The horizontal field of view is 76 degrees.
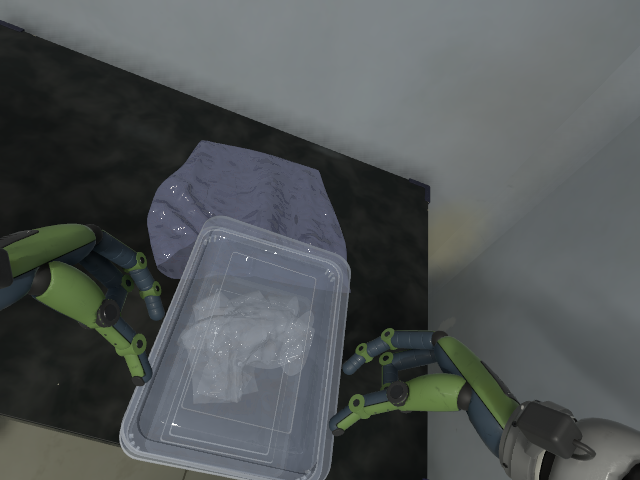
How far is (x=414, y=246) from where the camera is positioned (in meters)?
0.687

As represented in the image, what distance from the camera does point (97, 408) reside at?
16.27 inches

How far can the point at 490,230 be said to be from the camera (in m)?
0.851

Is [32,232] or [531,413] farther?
[32,232]

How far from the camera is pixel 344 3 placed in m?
0.587

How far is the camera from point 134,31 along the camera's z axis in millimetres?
673

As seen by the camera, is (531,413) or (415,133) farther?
(415,133)

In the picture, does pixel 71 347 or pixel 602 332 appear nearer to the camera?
pixel 71 347

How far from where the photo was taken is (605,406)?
0.491 metres

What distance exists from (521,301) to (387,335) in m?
0.395

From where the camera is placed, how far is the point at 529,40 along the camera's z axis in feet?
1.913

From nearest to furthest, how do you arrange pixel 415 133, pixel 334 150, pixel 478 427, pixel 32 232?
pixel 32 232 → pixel 478 427 → pixel 415 133 → pixel 334 150

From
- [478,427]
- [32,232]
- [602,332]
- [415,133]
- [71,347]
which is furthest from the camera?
[415,133]

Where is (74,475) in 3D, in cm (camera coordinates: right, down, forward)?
(-57.8, 55.4, 96.5)

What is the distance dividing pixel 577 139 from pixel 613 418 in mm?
429

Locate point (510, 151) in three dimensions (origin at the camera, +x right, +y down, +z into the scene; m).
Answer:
(0.337, -0.157, 0.726)

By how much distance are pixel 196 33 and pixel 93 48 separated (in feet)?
0.658

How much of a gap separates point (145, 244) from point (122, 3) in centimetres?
39.9

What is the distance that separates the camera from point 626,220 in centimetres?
55.1

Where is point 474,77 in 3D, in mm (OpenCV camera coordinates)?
(240, -252, 637)

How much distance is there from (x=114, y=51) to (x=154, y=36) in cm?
8.9

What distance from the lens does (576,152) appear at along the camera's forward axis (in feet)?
2.229

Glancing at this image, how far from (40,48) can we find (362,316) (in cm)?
67.3
